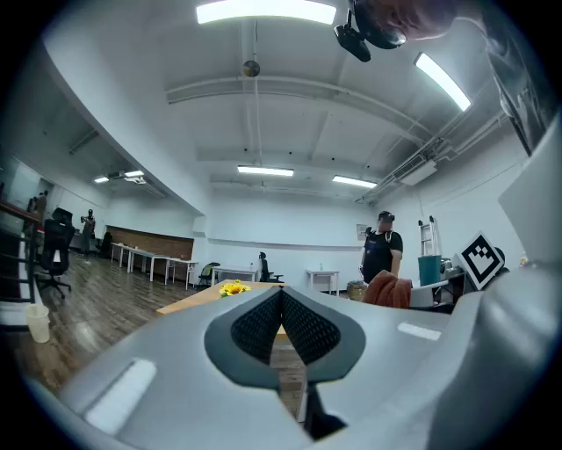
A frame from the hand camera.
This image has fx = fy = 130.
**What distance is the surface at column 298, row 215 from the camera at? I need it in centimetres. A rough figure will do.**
406

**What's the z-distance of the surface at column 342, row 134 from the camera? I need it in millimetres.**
2362

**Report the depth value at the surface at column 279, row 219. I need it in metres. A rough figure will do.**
3.99

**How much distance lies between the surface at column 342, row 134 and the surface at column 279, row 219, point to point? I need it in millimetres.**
2747

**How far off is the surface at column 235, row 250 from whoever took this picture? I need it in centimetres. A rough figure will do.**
375

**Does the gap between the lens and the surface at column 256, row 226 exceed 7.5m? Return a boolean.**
False

